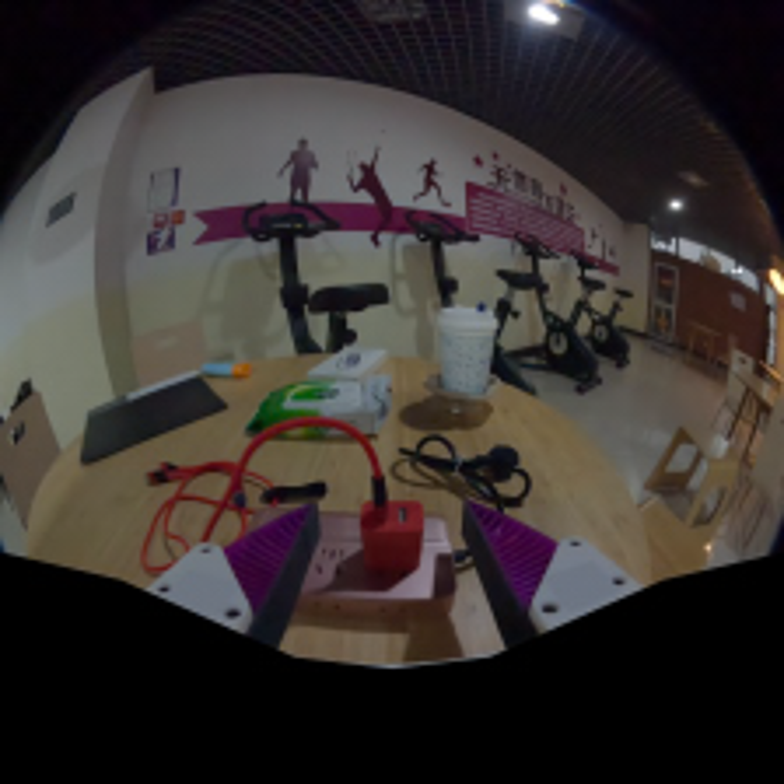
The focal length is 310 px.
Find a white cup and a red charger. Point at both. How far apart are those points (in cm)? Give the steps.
White cup: pixel (467, 337), depth ≈ 40.0 cm
Red charger: pixel (393, 533), depth ≈ 16.2 cm
Difference in the image plane ≈ 18.3 cm
Depth difference = 40.0 - 16.2 = 23.8 cm
Distance = √(difference in the image plane² + depth difference²) = √(18.3² + 23.8²) = 30.0 cm
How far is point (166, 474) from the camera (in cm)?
29.0
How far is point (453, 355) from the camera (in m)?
0.421
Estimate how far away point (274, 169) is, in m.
1.479
